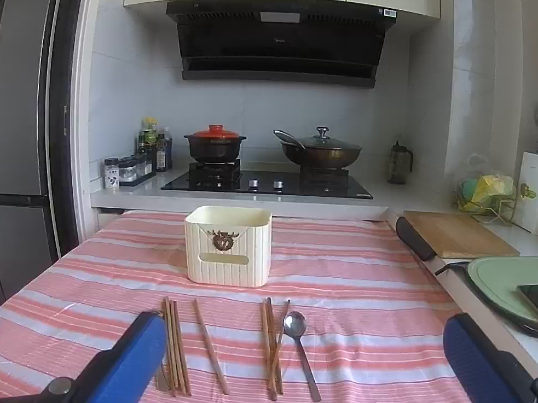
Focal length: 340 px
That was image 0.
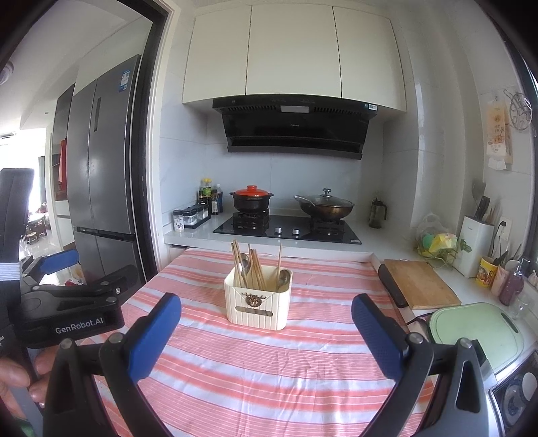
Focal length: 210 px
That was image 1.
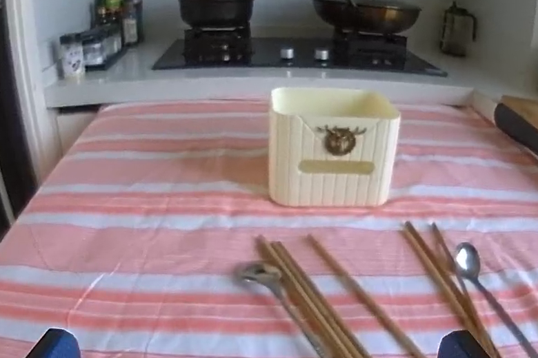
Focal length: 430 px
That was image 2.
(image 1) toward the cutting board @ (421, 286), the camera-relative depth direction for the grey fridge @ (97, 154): closer
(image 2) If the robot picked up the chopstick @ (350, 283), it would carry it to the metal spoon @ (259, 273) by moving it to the left in the frame.
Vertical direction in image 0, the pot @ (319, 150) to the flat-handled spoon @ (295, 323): down.
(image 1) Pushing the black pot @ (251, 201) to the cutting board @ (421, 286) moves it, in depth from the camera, closer
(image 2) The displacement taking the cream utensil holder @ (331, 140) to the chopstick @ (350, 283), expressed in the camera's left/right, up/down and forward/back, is 0.6 cm to the right, 15.7 cm down and 7.6 cm back.
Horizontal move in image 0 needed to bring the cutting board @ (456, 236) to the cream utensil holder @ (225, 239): left.
